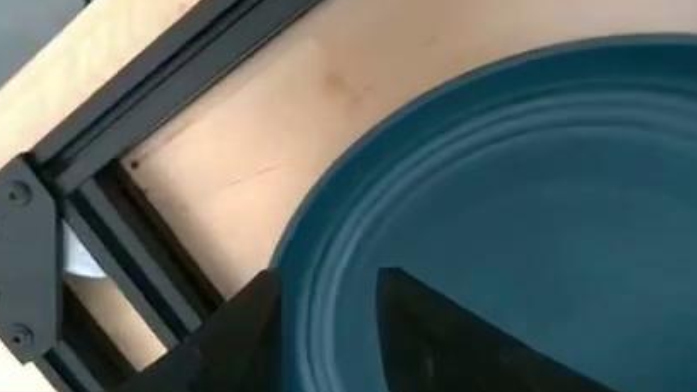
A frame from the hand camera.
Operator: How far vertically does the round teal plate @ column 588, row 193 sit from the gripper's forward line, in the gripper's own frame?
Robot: Up 5 mm.
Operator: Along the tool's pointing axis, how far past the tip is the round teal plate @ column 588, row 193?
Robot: 48 mm.
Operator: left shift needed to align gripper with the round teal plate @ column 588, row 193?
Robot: No.
